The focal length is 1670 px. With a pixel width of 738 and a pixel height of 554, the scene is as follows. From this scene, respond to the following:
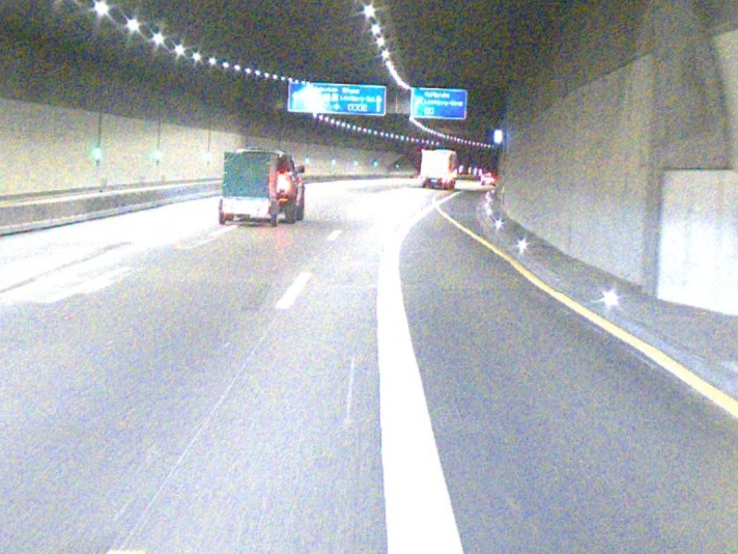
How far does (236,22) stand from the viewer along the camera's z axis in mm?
45782

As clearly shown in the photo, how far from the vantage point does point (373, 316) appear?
682 inches

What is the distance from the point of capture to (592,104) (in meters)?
28.4

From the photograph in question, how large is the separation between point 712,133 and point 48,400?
1141 cm

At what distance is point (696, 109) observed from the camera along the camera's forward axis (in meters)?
20.1

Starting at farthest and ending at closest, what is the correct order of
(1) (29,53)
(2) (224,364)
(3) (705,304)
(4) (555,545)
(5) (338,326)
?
(1) (29,53) > (3) (705,304) > (5) (338,326) > (2) (224,364) > (4) (555,545)

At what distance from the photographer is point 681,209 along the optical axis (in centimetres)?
1945

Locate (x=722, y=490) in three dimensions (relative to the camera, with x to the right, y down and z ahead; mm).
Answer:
(1719, 984, 8143)

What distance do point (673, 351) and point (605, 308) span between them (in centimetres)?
388

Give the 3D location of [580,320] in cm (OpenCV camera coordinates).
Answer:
(221, 43, 1749)

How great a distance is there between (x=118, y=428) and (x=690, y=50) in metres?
12.1

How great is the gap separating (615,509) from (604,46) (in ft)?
65.9

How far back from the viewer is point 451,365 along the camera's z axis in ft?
43.5

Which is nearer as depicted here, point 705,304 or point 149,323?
point 149,323

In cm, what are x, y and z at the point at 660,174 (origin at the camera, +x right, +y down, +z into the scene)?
(360, -120, 2051)

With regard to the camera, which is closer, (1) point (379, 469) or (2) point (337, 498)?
(2) point (337, 498)

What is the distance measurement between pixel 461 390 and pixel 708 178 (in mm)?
7791

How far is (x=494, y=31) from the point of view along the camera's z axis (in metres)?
44.1

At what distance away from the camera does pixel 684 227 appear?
63.6 feet

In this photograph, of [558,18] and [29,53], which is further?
[29,53]

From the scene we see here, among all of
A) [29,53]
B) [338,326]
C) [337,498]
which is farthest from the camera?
[29,53]

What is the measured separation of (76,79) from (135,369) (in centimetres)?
5363

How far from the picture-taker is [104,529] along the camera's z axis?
7138 mm
